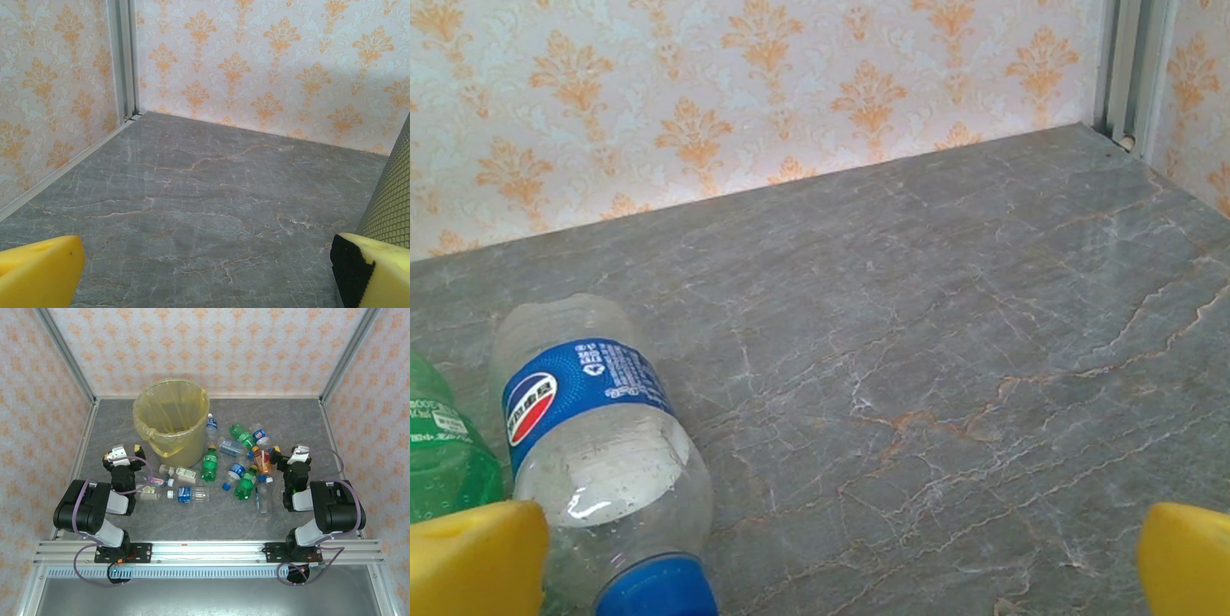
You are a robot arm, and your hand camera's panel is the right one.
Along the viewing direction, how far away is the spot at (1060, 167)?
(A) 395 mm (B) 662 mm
(A) 395 mm
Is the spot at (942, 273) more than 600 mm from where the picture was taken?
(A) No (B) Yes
(A) No
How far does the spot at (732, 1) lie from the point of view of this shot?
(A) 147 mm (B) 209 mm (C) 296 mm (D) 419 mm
(D) 419 mm
